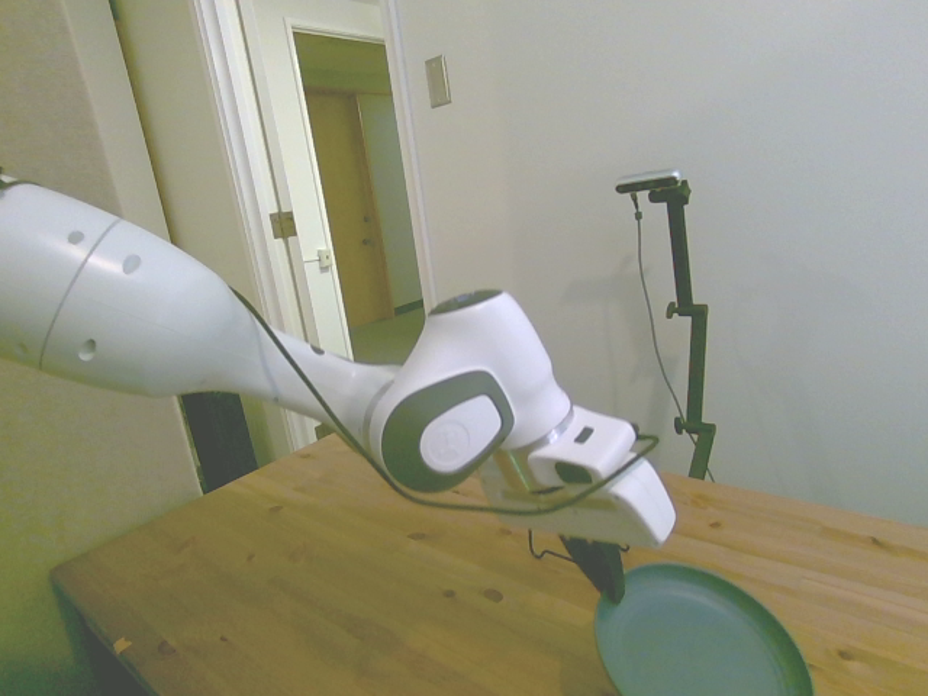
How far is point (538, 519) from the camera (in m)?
0.57
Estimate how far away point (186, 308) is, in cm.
36.0
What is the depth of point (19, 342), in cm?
33.3
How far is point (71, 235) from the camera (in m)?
0.33
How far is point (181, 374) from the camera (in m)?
0.38
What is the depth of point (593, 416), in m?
0.50
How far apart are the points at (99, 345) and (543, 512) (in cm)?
39.9
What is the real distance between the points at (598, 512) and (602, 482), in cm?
5.2
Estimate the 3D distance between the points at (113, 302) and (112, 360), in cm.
3.6
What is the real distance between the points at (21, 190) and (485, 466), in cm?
43.1
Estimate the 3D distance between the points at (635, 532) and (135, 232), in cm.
44.0
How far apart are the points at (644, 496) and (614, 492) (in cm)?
2.4
